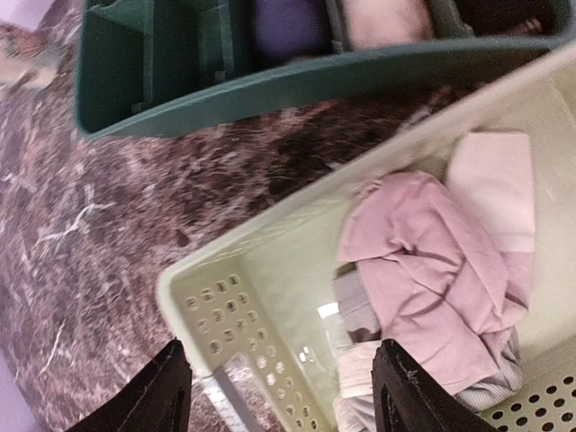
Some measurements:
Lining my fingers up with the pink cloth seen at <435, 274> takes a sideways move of 9.2 cm right.
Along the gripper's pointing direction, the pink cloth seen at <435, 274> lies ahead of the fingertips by 7.3 cm.
